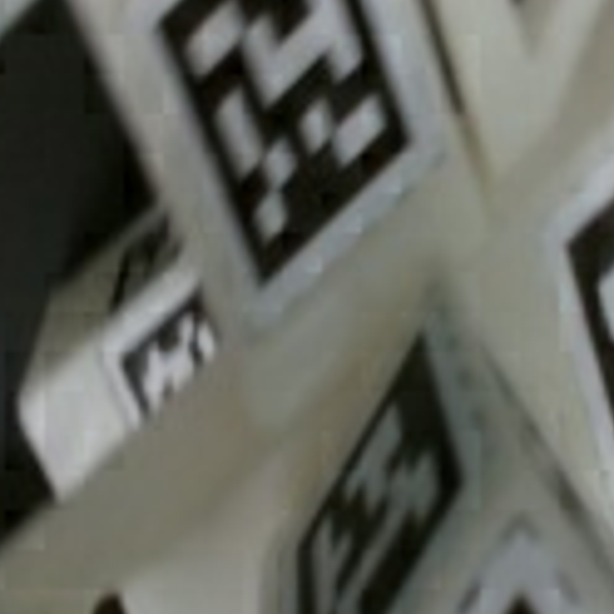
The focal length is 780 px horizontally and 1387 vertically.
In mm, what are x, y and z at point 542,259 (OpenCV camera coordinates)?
(30, -3, 98)

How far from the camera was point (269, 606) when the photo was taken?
94 millimetres

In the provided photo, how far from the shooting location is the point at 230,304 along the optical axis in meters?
0.098

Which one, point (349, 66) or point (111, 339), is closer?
point (349, 66)

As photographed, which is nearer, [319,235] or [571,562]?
[571,562]

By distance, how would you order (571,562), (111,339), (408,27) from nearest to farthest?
(571,562) → (408,27) → (111,339)

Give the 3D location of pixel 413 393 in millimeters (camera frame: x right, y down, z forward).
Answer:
(12, 5, 86)

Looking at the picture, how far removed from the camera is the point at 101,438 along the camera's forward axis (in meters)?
0.188

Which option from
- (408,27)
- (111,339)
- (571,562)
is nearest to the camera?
(571,562)

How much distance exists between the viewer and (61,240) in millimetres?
194

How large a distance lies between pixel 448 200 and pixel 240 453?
3.3 cm

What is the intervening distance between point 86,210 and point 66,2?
2.8 cm

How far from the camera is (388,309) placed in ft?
0.322

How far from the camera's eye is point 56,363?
7.31 inches

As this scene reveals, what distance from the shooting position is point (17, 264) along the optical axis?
0.636ft

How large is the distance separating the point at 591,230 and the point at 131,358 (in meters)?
0.116

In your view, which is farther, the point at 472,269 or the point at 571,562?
the point at 472,269

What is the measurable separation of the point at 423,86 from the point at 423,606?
3.8cm

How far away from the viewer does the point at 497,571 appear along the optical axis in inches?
2.58

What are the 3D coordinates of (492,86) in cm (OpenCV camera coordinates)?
(2.4, -1.6, 10.1)

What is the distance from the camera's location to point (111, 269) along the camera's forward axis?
0.638ft

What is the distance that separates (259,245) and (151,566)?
0.029 meters
